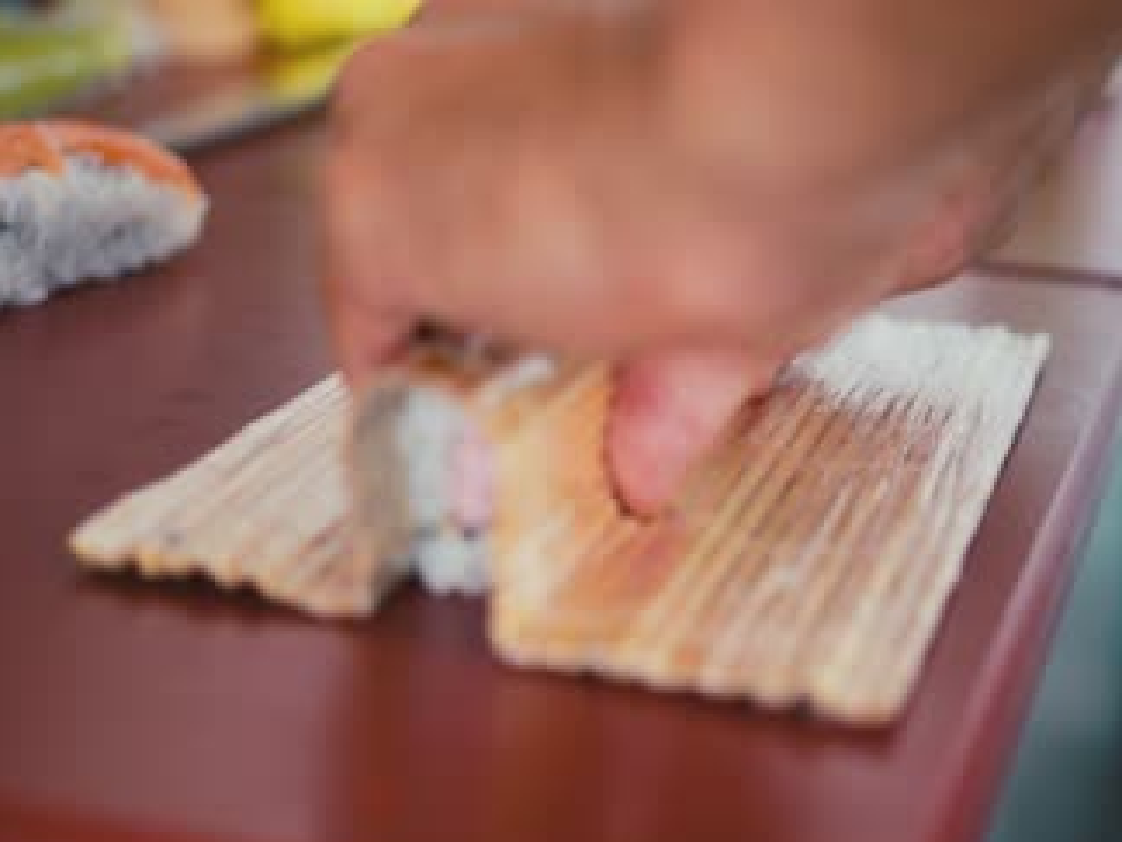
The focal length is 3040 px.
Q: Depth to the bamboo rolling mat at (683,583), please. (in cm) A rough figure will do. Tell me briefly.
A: The distance from the camera to the bamboo rolling mat at (683,583) is 68 cm.
